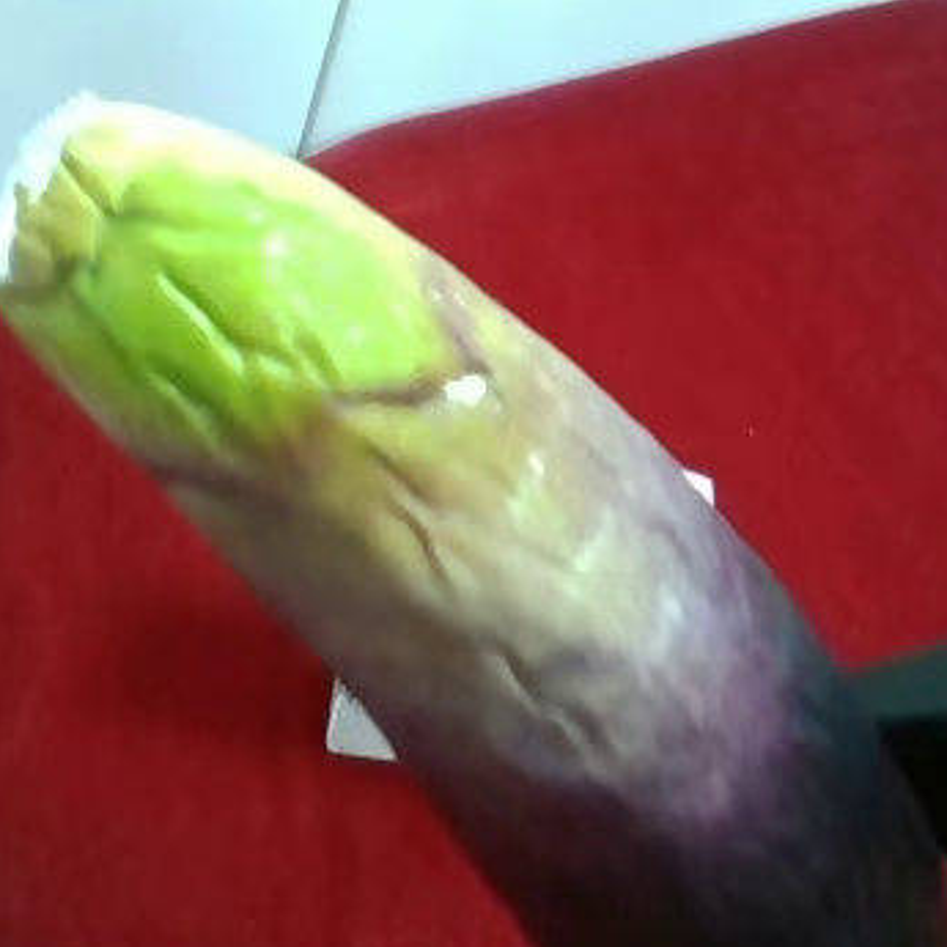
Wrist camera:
### Depth estimate for the eggplant, please. Give it in inches.
6

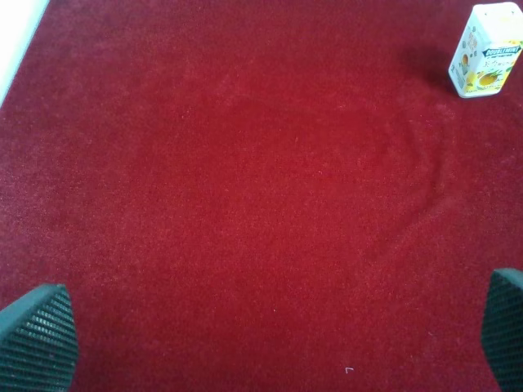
### Depth estimate for the small carton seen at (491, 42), please. Give it in inches.
17

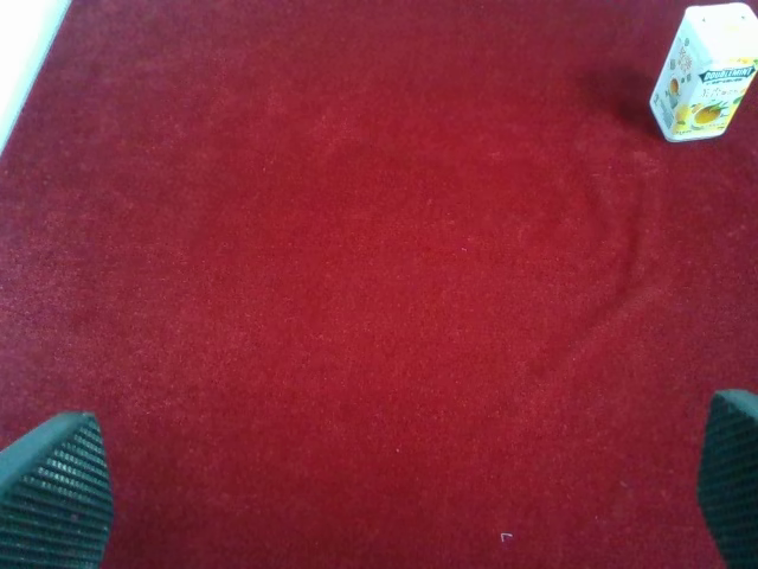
### Depth estimate for the small carton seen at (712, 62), please. Give it in inches.
17

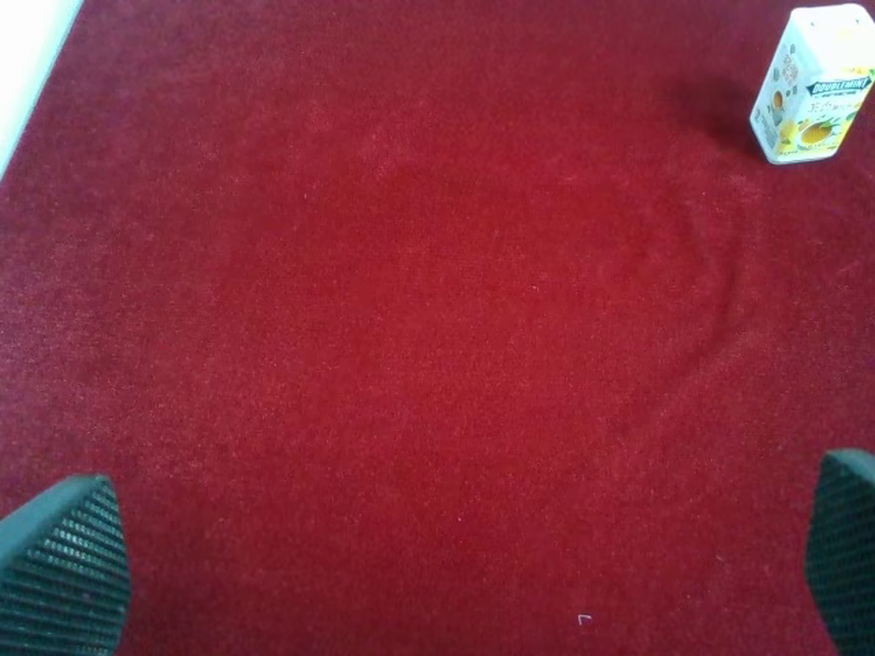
### Depth estimate for the small carton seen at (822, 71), please. Give it in inches.
17

